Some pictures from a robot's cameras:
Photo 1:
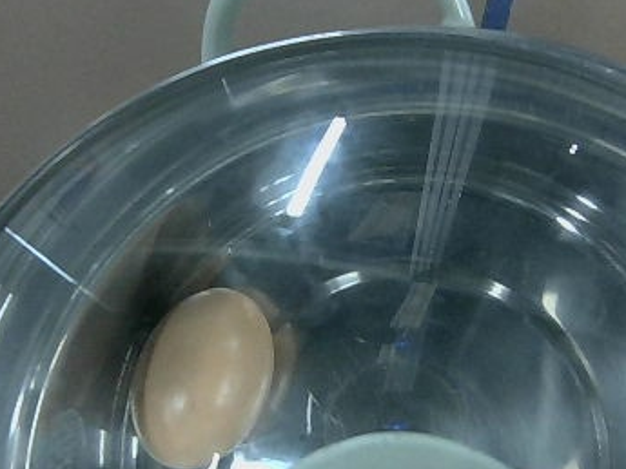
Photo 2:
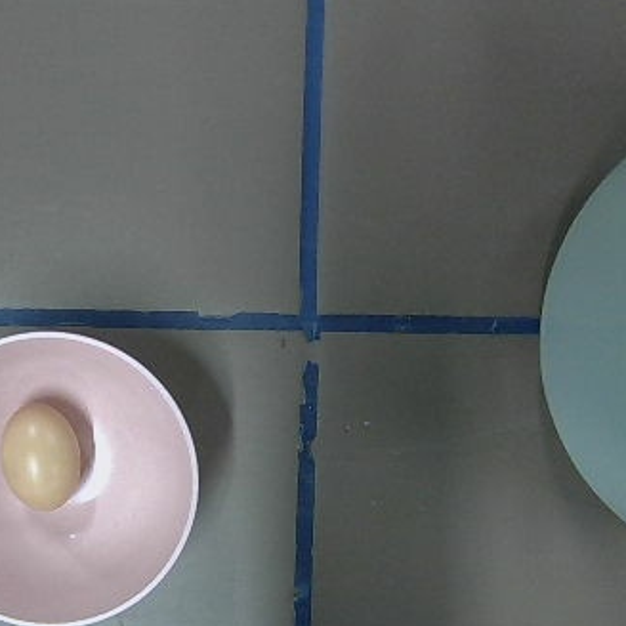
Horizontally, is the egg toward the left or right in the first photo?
Left

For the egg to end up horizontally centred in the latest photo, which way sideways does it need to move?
Right

